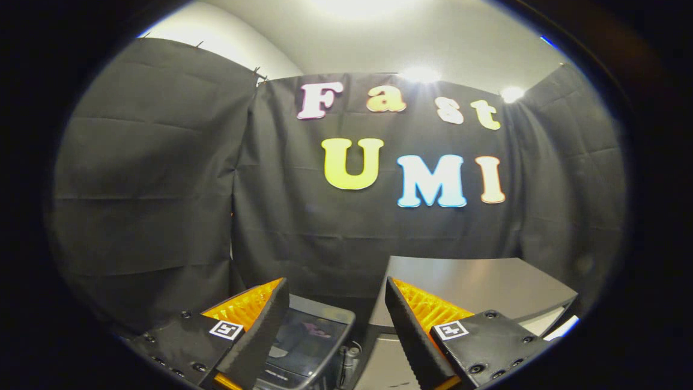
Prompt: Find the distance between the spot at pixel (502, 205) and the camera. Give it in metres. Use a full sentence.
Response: Looking through the camera, the spot at pixel (502, 205) is about 0.771 m away.

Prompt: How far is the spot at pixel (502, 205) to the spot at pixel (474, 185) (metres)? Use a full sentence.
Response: From the spot at pixel (502, 205) to the spot at pixel (474, 185) it is 0.228 m.

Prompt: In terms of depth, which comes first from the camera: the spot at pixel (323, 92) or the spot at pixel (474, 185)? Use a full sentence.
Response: Comparing the spot at pixel (323, 92) with the spot at pixel (474, 185), the nearer to the camera is the spot at pixel (474, 185).

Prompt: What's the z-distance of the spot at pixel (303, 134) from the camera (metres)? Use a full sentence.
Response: The spot at pixel (303, 134) has a depth from the camera of 0.909 m.

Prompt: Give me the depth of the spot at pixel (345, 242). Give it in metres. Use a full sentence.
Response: The image puts the spot at pixel (345, 242) at a depth of 0.849 m.

